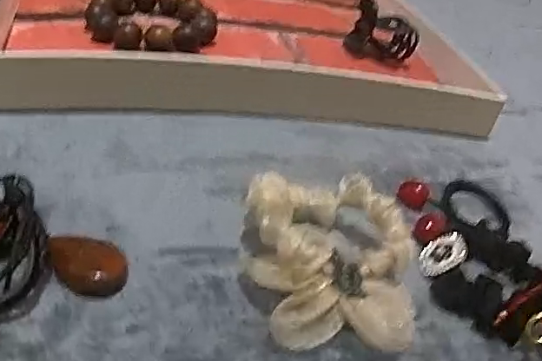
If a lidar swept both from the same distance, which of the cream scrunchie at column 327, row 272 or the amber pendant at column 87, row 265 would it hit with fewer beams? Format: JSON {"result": "the amber pendant"}
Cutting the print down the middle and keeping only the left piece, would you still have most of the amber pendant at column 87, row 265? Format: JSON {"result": "yes"}
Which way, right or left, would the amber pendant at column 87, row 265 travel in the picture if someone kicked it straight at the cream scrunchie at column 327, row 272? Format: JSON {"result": "right"}
